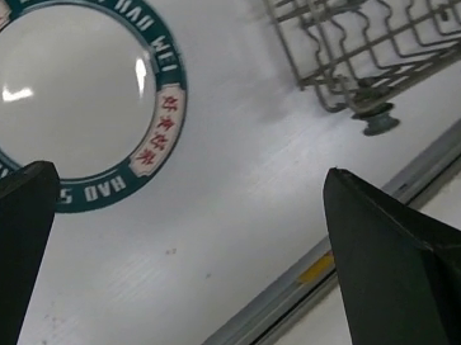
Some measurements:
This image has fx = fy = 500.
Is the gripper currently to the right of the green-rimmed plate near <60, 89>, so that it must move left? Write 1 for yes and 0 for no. 1
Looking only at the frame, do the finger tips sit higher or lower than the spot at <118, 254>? higher
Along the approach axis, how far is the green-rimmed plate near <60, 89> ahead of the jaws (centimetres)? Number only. 17.1
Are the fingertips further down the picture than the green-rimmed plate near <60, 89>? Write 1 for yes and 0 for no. 1
